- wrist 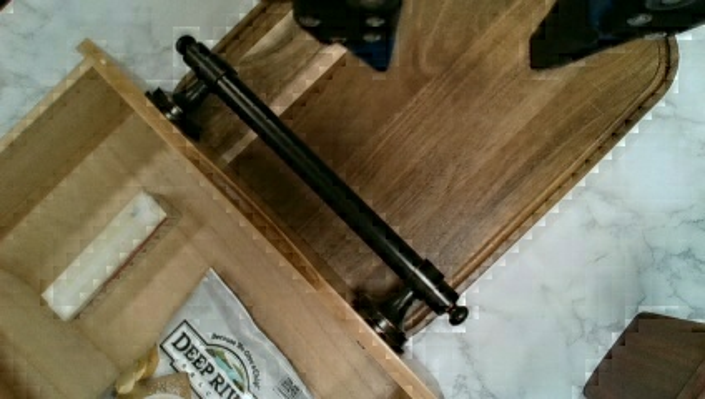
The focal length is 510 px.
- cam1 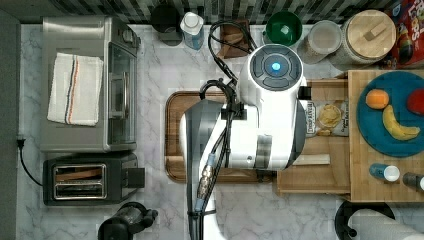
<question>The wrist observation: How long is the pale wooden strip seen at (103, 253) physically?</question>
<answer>11.0cm or so.</answer>
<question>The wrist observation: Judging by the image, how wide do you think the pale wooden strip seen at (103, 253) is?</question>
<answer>That'd be about 2.8cm.</answer>
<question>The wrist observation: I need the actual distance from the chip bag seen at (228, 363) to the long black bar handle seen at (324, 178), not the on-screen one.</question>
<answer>16.0cm or so.</answer>
